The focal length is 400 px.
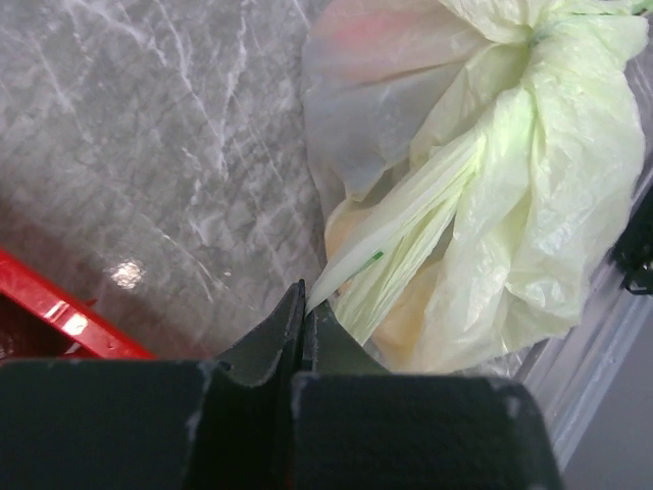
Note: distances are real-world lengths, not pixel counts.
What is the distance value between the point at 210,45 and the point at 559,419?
17.44 inches

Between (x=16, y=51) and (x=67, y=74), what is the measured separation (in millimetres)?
30

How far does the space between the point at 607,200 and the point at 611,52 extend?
0.205ft

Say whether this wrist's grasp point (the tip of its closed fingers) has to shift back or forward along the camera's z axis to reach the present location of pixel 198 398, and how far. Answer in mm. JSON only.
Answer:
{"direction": "back", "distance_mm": 115}

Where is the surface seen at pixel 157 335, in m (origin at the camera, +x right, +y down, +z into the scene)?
(-0.113, 0.059, 0.268)

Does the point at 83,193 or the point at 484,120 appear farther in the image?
the point at 83,193

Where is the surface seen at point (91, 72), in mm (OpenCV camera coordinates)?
(-156, -116, 263)

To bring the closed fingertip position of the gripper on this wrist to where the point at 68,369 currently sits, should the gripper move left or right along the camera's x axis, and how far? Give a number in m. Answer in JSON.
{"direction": "left", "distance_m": 0.016}

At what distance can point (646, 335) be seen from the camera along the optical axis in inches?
16.37

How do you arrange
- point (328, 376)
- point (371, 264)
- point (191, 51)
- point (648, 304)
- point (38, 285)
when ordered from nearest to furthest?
point (328, 376), point (371, 264), point (38, 285), point (191, 51), point (648, 304)

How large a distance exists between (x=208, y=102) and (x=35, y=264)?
0.512 feet

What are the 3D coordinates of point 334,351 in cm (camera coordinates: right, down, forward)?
(0.2, 2.2, 8.6)

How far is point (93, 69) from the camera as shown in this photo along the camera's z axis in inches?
10.38

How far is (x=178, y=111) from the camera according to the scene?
28.0 centimetres

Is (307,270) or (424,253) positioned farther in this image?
(307,270)

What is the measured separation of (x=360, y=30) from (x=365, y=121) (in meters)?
0.065

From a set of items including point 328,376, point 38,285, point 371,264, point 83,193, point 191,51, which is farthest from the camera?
point 191,51

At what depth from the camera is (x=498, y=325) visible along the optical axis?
0.584 feet

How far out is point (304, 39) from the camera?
313mm

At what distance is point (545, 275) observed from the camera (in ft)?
0.547

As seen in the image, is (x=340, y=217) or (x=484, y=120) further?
(x=340, y=217)

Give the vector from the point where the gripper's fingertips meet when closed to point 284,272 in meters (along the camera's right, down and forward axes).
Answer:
(-0.025, 0.001, 0.148)

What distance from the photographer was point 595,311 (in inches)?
15.56

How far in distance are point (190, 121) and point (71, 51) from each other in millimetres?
85

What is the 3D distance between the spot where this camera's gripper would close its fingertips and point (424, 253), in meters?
0.045

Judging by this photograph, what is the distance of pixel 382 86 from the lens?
10.06 inches

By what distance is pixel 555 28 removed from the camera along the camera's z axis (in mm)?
168
